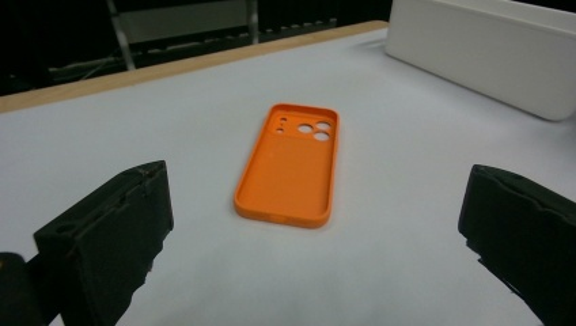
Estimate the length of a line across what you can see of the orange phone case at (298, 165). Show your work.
Real size ≈ 7.7 cm
Edges: (249, 158), (335, 171)
Apparent size = sqrt((335 - 249)^2 + (171 - 158)^2) = 87 px
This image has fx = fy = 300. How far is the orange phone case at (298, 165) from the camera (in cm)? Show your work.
Depth = focal length * real size / apparent size = 300 * 7.7 / 87 = 26.6 cm
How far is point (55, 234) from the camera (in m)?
0.05
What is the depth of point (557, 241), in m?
0.06
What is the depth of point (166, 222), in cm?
8.4
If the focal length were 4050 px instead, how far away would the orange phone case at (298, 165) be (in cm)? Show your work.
Depth = focal length * real size / apparent size = 4050 * 7.7 / 87 = 358.4 cm
